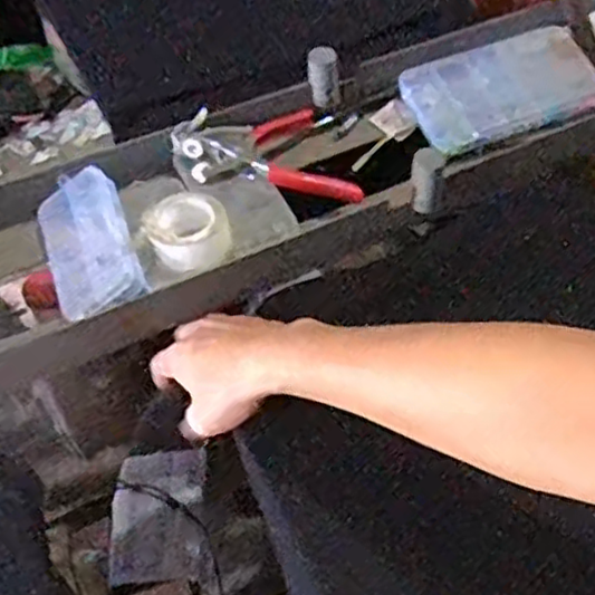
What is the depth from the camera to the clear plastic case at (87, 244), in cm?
61.4
